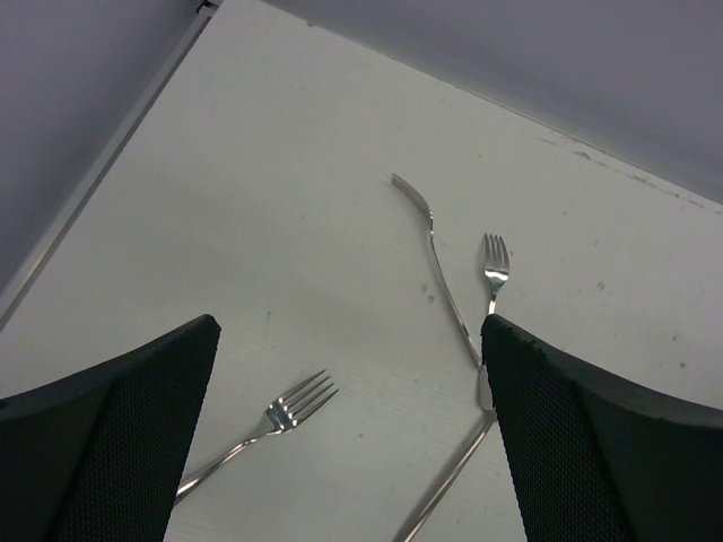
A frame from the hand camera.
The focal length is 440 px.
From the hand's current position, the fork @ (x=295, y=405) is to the left.
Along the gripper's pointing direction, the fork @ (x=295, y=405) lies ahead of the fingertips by 7 cm.
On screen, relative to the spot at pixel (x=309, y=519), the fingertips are higher.
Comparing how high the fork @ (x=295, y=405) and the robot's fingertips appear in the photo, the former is lower.
